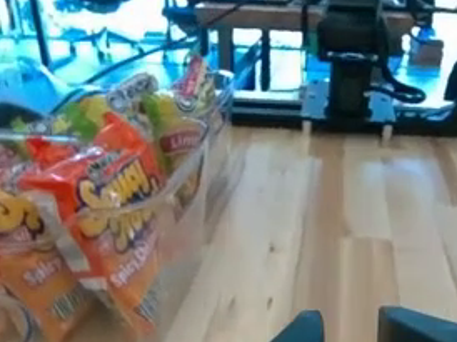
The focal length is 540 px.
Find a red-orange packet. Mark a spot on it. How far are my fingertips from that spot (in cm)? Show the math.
Where the fingertips would meet: at (348, 335), depth ≈ 11.0 cm
Red-orange packet: at (105, 179), depth ≈ 33.6 cm
Forward = object depth - fingertip depth = 33.6 - 11.0 = 22.6 cm
Right of the fingertips ≈ -13.0 cm
Down from the fingertips ≈ -5.7 cm
Total distance = sqrt(forward^2 + right^2 + down^2) = sqrt(22.6^2 + (-13.0)^2 + (-5.7)^2) = 26.7 cm
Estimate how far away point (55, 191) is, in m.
0.305
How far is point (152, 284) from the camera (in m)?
0.354
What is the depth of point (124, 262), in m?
0.335
